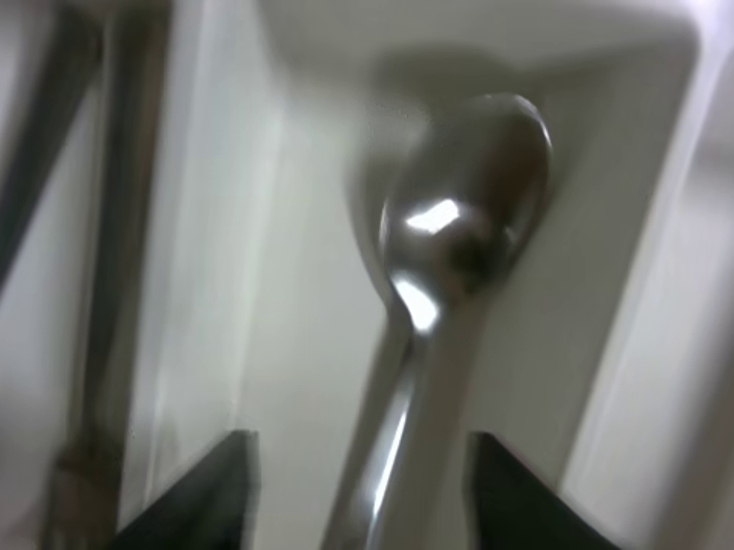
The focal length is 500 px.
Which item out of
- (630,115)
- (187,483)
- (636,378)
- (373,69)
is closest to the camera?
(187,483)

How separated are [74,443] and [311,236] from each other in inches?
3.93

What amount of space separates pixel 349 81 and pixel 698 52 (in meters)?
0.082

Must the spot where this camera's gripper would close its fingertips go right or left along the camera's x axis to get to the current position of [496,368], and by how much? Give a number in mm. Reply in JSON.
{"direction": "right", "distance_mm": 42}

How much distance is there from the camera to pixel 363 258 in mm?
152

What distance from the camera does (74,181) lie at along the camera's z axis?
0.449ft

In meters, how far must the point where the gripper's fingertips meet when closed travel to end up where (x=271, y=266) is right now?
0.071

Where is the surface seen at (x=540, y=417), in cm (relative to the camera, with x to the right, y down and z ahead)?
(4.6, 3.8, 13.3)

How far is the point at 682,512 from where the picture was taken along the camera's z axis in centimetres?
18.4

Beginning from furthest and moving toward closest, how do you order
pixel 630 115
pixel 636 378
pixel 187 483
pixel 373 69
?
pixel 636 378, pixel 373 69, pixel 630 115, pixel 187 483

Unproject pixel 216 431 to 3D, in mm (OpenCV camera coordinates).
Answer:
(-50, 52, 163)

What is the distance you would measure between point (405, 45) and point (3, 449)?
17.1 centimetres

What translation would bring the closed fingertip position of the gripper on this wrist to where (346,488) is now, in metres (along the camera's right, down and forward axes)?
(-0.005, 0.038, 0.074)

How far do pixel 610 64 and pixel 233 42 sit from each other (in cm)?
9.2

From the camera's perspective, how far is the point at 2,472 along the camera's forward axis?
0.153 meters

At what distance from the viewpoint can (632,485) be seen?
0.179 meters

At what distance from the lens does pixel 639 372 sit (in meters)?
0.169

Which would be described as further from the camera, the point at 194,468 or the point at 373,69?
the point at 373,69

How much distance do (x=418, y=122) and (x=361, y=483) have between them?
0.119 meters

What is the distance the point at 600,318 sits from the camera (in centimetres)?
11.9

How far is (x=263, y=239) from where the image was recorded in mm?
147

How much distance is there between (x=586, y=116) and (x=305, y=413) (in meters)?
0.120

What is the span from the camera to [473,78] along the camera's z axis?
14.0 cm

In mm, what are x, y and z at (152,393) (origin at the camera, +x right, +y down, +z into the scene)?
(-60, 33, 137)

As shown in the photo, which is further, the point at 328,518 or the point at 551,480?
the point at 328,518

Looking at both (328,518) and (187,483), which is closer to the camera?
(187,483)

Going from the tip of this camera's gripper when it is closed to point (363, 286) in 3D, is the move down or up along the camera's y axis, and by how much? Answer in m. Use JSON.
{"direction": "up", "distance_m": 0.031}
